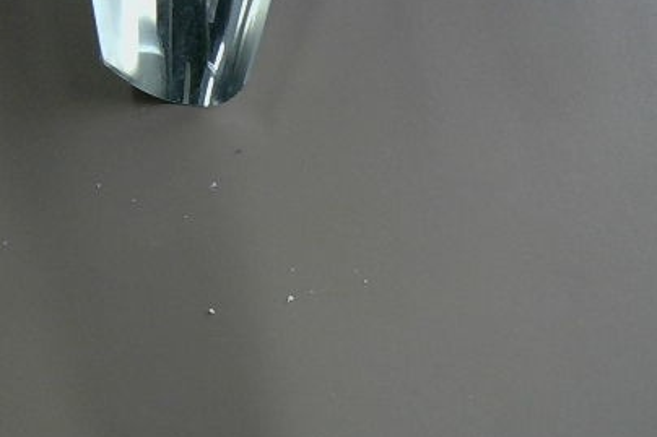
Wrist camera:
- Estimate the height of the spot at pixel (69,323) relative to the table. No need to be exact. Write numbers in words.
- zero centimetres
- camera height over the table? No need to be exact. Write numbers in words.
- thirty-seven centimetres
